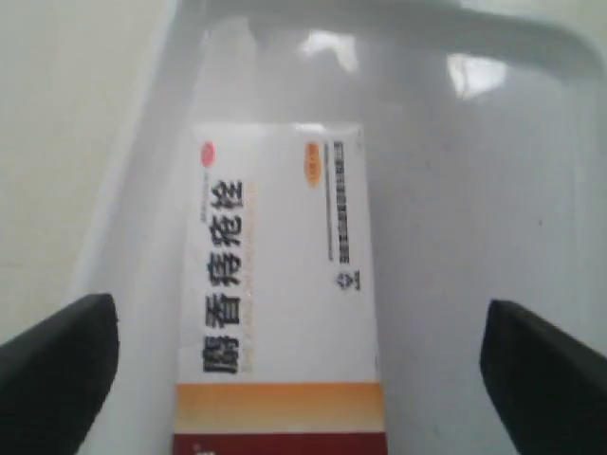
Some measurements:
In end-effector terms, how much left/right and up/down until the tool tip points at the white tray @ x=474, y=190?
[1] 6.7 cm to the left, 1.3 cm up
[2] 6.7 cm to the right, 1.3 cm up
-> 2
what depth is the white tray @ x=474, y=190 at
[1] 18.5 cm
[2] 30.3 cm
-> 1
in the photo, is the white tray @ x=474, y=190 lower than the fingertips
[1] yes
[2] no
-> 2
